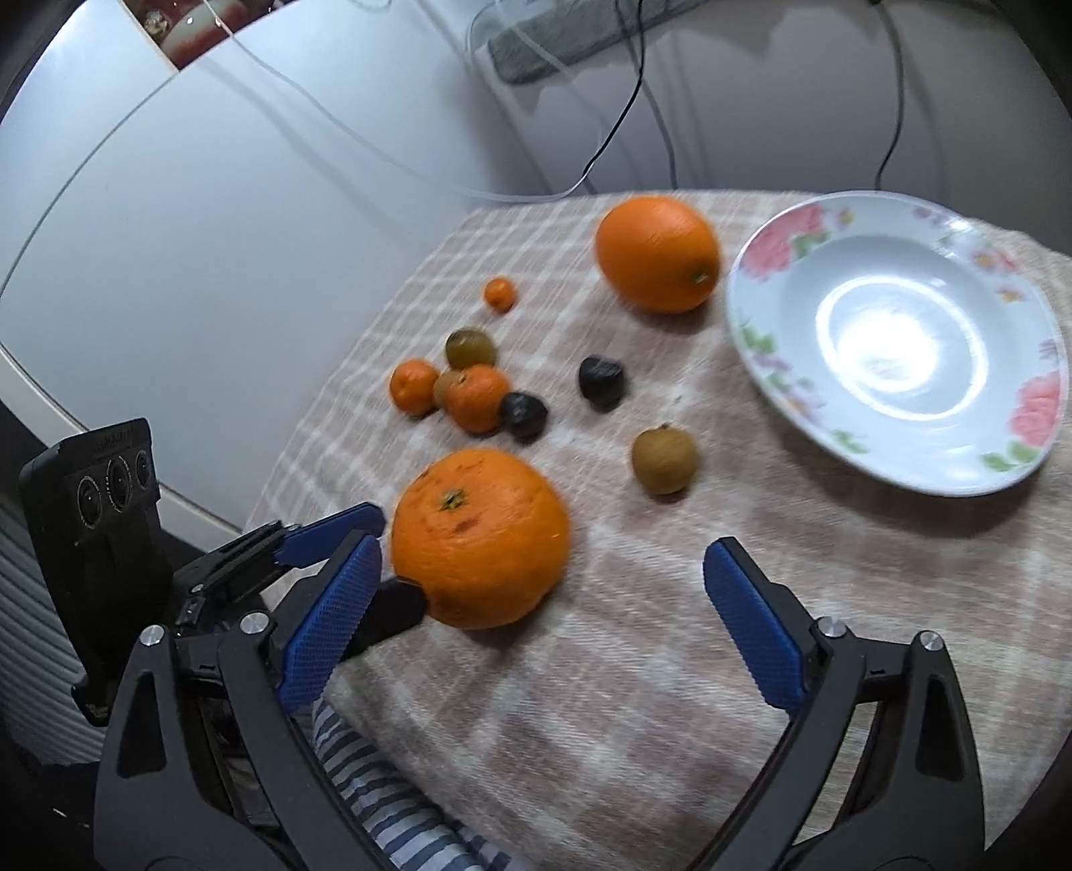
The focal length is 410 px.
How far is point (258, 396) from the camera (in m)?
0.350
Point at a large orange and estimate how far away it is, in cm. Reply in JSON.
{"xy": [482, 527], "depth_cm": 14.2}
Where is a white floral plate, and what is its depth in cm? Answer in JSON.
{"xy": [876, 291], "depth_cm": 15.4}
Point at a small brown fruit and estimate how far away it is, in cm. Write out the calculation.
Pixel: (664, 455)
Opposite edges: (634, 471), (697, 448)
Span in pixels = sqrt((697 - 634)^2 + (471 - 448)^2) = 67 px
Physical span ≈ 2.7 cm
Distance from the camera = focal length * physical span / span in pixels = 410 * 2.7 / 67 = 16.5 cm
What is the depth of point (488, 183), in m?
0.491
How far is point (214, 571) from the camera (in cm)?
13.9
